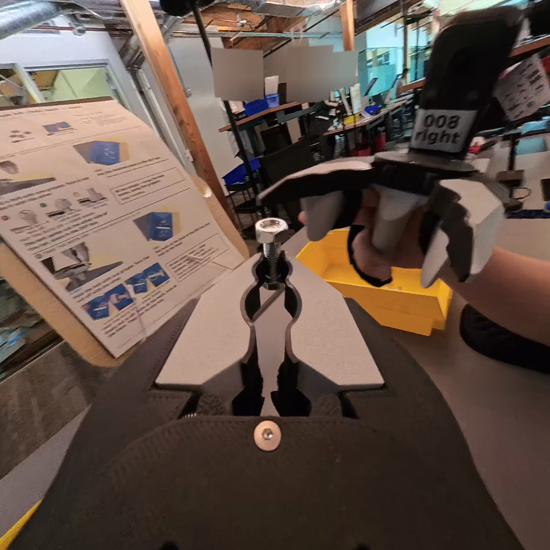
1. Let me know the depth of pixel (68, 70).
about 313.1 cm
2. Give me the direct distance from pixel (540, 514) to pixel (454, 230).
about 31.1 cm
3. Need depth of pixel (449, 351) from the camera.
about 36.2 cm
